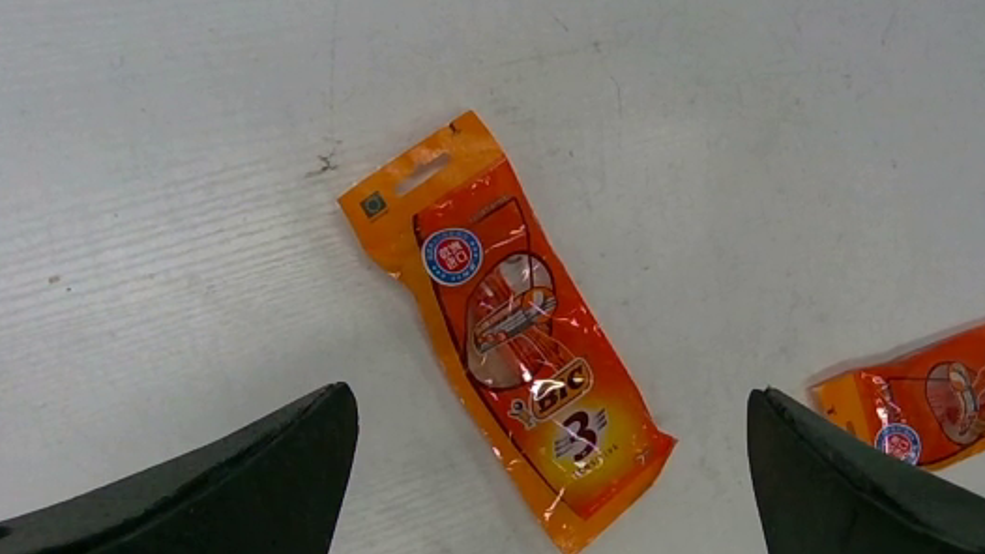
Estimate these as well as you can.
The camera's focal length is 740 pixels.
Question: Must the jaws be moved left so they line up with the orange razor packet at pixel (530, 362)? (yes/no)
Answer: yes

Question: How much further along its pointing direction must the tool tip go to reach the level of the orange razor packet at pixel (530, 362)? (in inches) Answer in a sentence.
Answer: Counting only the direction the gripper points, the orange razor packet at pixel (530, 362) is ahead of the jaw tips by 4.1 in.

